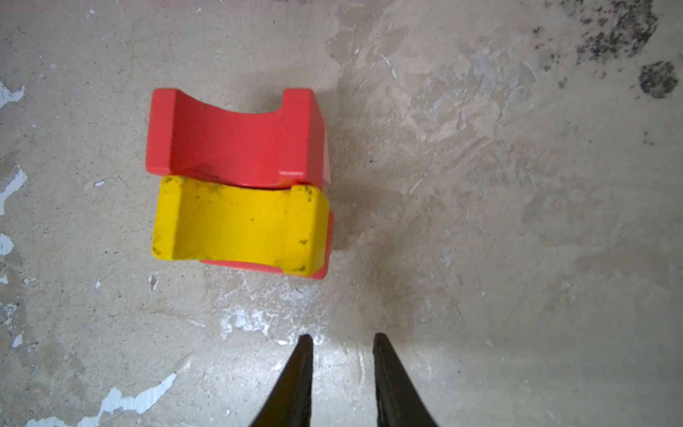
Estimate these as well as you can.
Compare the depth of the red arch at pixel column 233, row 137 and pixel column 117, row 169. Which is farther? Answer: pixel column 117, row 169
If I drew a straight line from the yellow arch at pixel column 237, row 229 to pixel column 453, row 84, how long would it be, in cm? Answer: roughly 13.5 cm
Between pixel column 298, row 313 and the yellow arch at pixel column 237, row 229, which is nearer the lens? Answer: the yellow arch at pixel column 237, row 229
